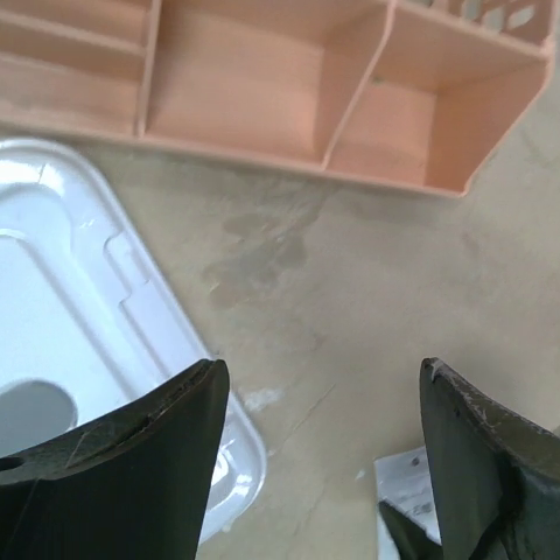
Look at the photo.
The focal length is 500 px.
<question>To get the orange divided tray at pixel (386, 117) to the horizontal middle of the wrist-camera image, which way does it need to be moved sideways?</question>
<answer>left</answer>
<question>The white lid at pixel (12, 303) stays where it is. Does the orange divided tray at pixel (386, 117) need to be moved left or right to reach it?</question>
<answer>left</answer>
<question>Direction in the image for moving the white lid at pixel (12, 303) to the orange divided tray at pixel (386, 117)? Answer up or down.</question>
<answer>up</answer>
